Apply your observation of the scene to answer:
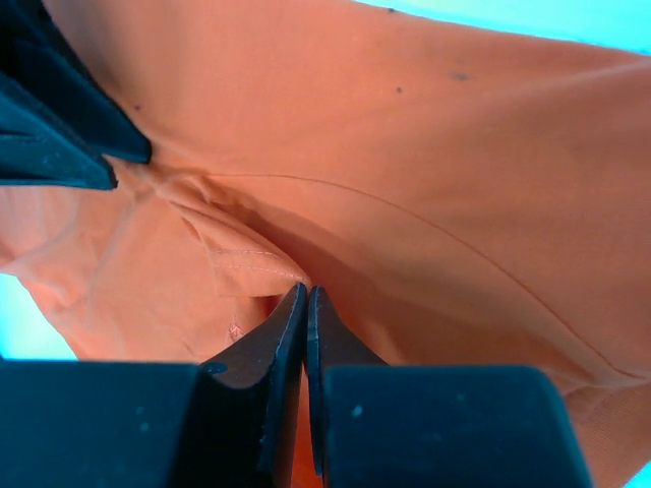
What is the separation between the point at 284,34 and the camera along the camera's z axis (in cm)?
14.9

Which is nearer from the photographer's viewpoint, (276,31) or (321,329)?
(321,329)

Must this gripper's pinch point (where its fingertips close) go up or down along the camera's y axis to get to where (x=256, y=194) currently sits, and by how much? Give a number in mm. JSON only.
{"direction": "up", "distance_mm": 41}

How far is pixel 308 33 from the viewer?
14.3 centimetres

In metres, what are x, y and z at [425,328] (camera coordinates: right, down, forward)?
(0.036, 0.029, 0.144)

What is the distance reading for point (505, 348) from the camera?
13.0cm

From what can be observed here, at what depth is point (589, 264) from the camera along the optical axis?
0.357 feet

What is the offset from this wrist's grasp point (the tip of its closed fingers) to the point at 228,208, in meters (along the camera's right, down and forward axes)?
(-0.039, -0.036, 0.037)

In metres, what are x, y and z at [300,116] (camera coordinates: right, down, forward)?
(-0.010, -0.052, 0.153)

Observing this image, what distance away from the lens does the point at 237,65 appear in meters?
0.17

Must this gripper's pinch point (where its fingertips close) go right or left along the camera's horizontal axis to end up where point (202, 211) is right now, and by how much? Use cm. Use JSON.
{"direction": "left", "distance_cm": 5.2}

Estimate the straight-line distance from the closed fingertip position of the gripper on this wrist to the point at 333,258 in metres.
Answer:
0.02

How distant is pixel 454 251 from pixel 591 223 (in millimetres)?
38

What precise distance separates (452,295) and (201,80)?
0.14 meters

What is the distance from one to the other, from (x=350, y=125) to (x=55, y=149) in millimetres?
143

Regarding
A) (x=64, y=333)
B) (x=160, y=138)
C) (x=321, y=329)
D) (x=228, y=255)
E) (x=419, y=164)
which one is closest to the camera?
(x=321, y=329)

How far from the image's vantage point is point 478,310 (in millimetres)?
131

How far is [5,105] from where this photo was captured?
0.564 feet

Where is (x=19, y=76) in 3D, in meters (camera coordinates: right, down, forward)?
(-0.159, -0.090, 0.205)

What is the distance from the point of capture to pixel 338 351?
8.6 cm

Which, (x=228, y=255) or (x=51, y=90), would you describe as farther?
(x=51, y=90)

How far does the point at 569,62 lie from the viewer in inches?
3.97

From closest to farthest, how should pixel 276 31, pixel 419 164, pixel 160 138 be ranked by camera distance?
pixel 419 164 → pixel 276 31 → pixel 160 138

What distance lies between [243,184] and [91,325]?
8.99 inches

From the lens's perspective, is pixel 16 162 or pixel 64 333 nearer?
pixel 16 162

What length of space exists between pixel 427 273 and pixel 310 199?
5.4cm

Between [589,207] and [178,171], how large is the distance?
0.587ft
